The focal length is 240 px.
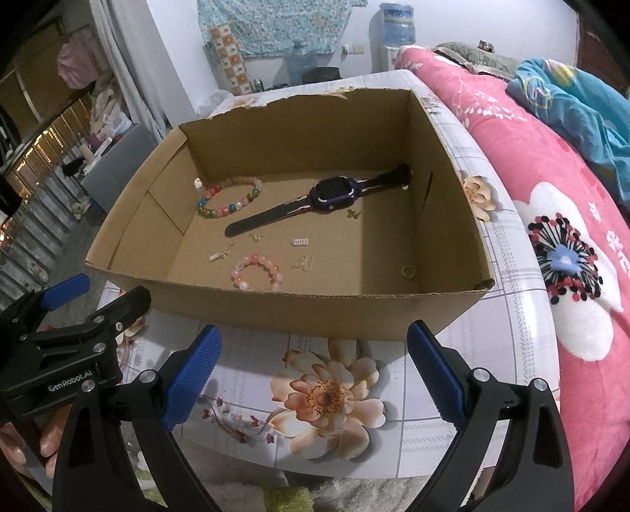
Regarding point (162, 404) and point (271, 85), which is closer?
point (162, 404)

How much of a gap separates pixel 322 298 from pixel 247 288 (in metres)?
0.149

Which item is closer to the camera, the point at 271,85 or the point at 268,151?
the point at 268,151

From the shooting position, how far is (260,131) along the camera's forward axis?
25.9cm

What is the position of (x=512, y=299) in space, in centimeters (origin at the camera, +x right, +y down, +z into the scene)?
(17.8, 3.5, 15.9)

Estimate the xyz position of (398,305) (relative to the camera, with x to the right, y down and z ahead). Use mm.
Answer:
(38, 20, 100)

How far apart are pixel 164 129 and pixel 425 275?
2067mm

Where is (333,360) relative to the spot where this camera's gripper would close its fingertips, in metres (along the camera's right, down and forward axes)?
(0.016, 0.046, 0.059)

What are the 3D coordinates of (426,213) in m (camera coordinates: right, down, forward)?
(0.096, -0.040, 0.187)

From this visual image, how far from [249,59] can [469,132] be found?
6.757ft

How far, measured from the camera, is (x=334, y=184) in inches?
10.51

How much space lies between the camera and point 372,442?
5.75 inches

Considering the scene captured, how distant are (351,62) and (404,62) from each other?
140.3 cm

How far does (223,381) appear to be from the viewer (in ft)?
0.630

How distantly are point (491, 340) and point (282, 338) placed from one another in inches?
7.26

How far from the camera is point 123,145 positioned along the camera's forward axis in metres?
1.024

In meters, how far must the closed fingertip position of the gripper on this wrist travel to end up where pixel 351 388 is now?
0.085

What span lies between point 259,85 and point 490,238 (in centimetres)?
214.5

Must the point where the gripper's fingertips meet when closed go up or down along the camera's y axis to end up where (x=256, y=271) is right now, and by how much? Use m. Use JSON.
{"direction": "up", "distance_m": 0.025}

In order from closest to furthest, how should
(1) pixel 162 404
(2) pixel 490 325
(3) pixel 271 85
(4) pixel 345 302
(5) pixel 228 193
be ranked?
(1) pixel 162 404 → (4) pixel 345 302 → (2) pixel 490 325 → (5) pixel 228 193 → (3) pixel 271 85

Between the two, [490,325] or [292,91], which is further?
[292,91]

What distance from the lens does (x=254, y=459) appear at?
15.0 cm

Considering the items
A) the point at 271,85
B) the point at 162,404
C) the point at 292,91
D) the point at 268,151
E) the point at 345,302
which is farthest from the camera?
the point at 271,85

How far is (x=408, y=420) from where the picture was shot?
0.149 m

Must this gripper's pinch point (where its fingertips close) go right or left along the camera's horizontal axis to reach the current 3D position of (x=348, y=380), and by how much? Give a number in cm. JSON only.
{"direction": "right", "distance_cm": 2.8}

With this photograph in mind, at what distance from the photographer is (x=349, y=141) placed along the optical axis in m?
0.258

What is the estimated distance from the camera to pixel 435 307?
102 mm
